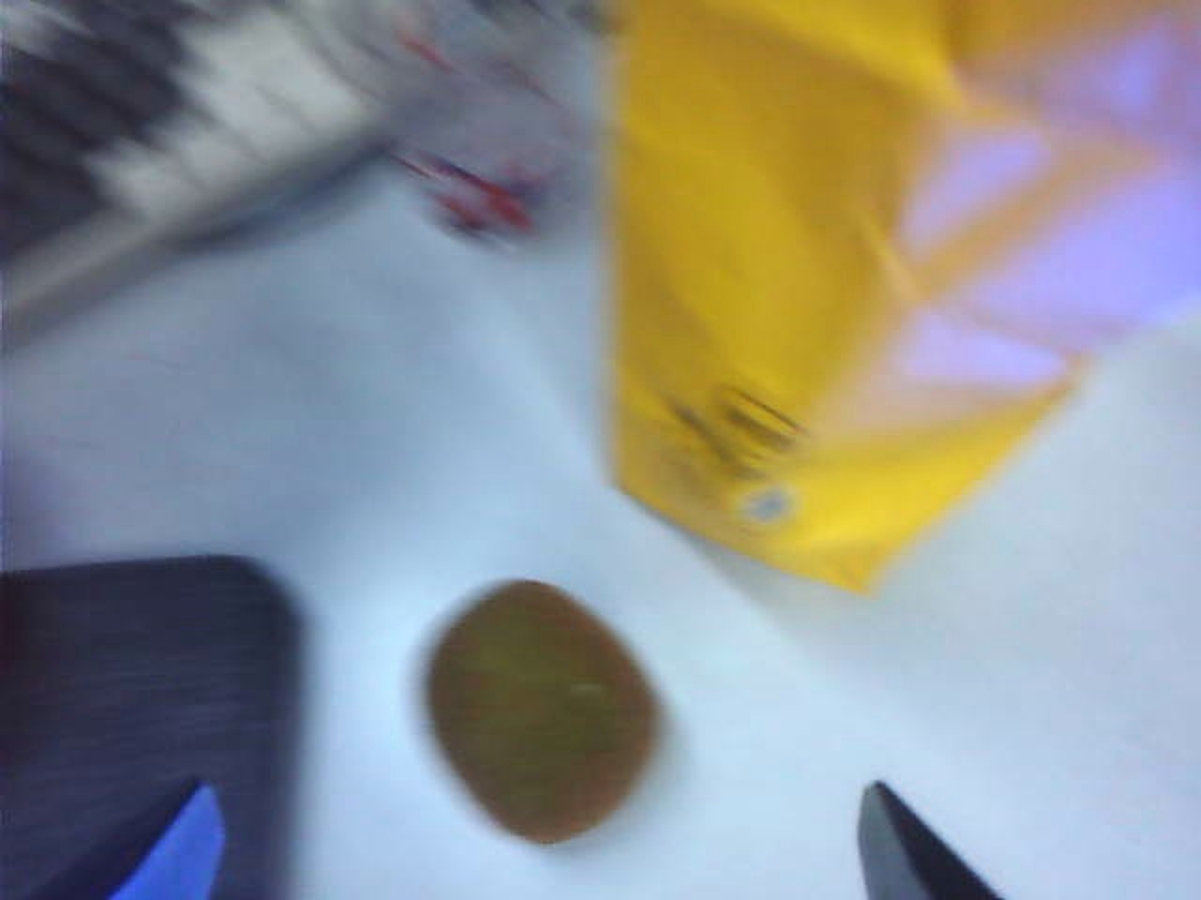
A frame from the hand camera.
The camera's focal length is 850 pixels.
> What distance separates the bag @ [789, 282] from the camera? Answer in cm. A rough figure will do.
14
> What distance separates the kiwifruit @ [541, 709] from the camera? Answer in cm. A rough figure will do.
22
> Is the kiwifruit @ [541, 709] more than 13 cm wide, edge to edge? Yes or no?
No.
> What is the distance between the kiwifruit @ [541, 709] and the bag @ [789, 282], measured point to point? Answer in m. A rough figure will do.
0.13
